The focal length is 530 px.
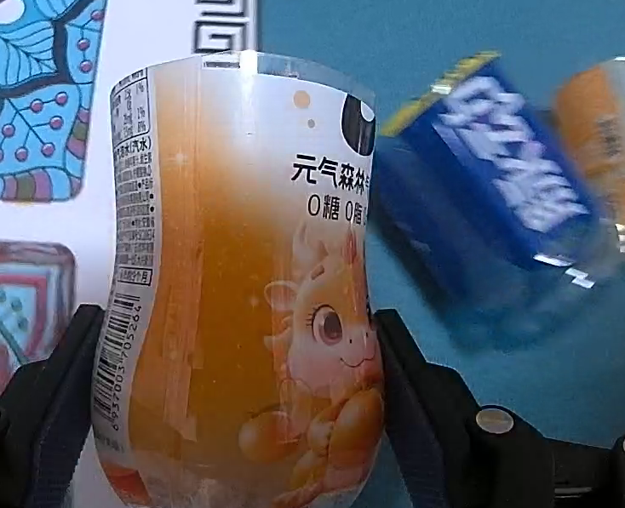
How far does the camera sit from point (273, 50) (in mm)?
202

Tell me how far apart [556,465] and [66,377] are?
83 millimetres

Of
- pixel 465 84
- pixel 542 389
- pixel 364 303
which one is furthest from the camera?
pixel 542 389

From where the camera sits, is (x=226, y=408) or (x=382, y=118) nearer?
(x=226, y=408)

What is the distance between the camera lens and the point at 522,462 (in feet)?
0.231

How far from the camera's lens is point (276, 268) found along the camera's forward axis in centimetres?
8.1

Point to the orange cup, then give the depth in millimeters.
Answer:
[236, 293], 79 millimeters

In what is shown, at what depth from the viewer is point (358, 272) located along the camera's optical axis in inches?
3.65

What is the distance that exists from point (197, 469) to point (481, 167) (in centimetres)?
11.3

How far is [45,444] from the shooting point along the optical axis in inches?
2.69

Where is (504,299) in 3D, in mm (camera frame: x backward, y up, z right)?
(-156, -15, 60)

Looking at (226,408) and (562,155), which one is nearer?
(226,408)

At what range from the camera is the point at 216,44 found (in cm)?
19.7

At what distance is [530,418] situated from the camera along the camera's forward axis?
20.2 centimetres

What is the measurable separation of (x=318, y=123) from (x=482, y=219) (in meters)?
0.083

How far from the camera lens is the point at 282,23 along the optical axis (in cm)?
20.6

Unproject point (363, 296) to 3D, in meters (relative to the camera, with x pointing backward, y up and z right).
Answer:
(-0.094, -0.008, 0.009)

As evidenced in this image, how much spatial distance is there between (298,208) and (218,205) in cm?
1.3
